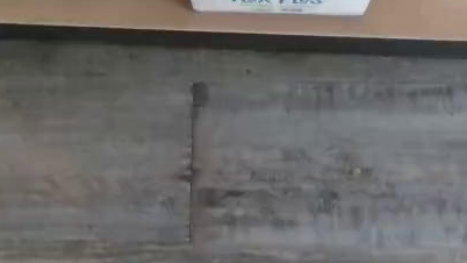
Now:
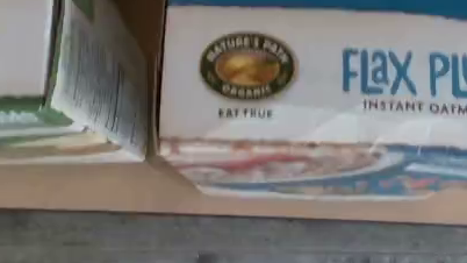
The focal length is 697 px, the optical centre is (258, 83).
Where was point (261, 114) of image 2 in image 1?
out of view
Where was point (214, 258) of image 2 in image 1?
[205, 86]
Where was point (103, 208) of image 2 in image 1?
[116, 25]
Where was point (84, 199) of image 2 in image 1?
[100, 17]
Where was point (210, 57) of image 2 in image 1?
out of view
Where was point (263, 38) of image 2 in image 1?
out of view
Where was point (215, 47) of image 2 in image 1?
out of view
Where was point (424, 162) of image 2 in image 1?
out of view
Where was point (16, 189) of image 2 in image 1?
[47, 9]
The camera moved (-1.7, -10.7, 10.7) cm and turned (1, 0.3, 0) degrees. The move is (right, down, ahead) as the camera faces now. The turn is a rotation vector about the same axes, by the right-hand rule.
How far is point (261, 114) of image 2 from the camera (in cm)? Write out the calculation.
Match in image 1: out of view, so can't triangulate
Depth by eye ≈ 21.2 cm
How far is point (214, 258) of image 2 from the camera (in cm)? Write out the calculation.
Match in image 1: (205, 86)
Lens distortion: small
Without the rotation = (205, 86) rotated by (-1, -0.3, 0) degrees = (201, 98)
Parallax in y = 98 − 258 = -160 px
Pixels from centre = 98 − 83 = 15 px
Depth = (focal length × move down − pixels from centre × move ahead) / parallax = (697 × (-10.7) − 15 × 10.7) / (-160) = (-7457.9 − 160.5) / (-160) = -7618.4 / (-160) = 47.6 cm
